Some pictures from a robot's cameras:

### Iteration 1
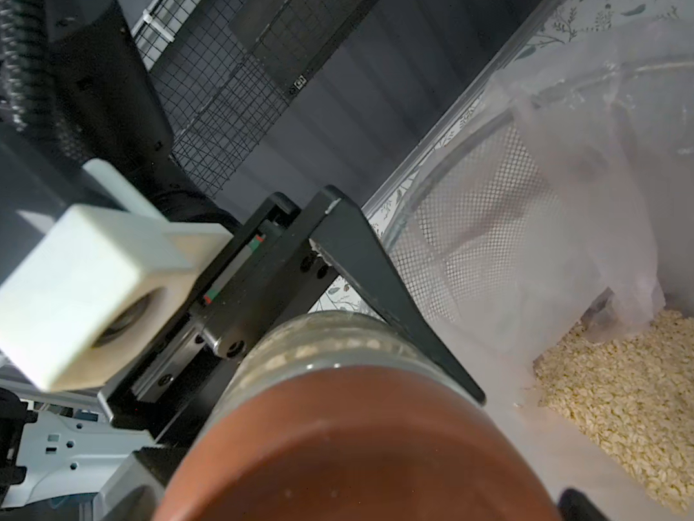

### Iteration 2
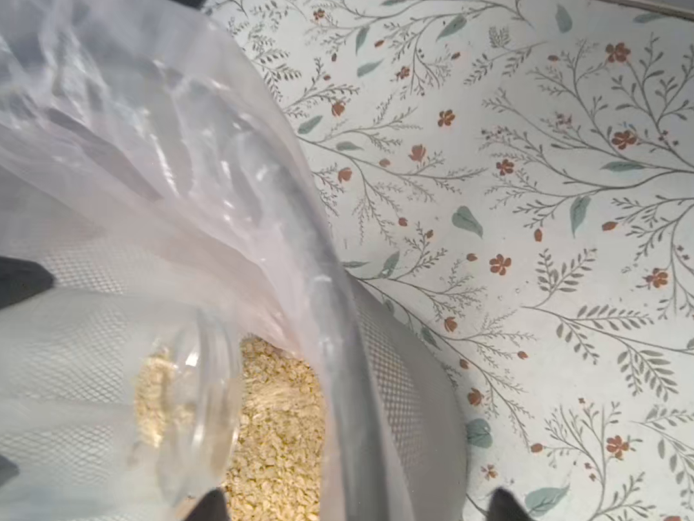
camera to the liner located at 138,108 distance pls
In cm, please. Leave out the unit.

12.9

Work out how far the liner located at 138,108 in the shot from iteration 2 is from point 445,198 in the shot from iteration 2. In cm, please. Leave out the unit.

29.9

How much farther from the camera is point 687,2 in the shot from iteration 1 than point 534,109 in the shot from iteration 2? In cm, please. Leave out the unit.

13.4

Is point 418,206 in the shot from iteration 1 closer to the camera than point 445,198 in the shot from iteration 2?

Yep.

